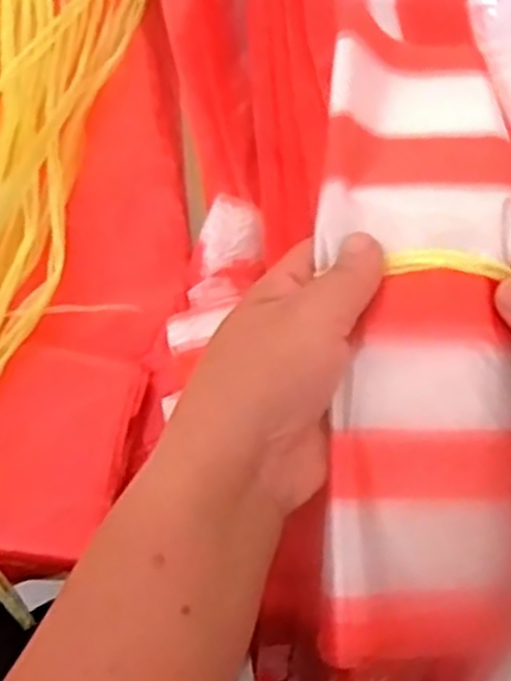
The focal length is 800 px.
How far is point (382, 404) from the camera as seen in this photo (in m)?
0.335

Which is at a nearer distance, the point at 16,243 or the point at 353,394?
the point at 353,394

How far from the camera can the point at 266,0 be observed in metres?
0.445

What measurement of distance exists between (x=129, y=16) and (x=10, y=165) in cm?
12.7

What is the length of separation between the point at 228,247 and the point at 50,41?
0.175m

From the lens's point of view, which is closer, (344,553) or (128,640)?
(128,640)

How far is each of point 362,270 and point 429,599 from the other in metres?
0.138

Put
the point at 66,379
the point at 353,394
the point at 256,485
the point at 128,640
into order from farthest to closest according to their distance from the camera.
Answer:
the point at 66,379 > the point at 353,394 > the point at 256,485 > the point at 128,640

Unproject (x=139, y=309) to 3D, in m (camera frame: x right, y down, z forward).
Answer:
(-0.064, -0.017, 0.438)

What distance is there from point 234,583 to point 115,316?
0.609ft

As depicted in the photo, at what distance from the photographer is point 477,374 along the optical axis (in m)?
0.343

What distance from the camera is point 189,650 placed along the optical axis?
27.5cm

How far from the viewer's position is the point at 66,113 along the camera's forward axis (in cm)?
47.2

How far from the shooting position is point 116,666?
0.264 metres

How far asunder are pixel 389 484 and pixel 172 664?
0.375ft

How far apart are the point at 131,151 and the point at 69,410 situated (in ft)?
0.564

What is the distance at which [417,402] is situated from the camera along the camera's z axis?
339 mm

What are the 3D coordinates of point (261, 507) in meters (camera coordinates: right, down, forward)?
(0.002, 0.063, 0.302)

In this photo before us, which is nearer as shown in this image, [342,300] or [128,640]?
[128,640]

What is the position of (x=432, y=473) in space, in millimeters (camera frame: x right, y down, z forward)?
(73, 55, 338)

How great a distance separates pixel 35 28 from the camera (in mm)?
475

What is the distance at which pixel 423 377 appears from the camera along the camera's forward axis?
0.339 metres

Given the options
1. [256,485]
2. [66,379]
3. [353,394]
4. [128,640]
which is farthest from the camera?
[66,379]
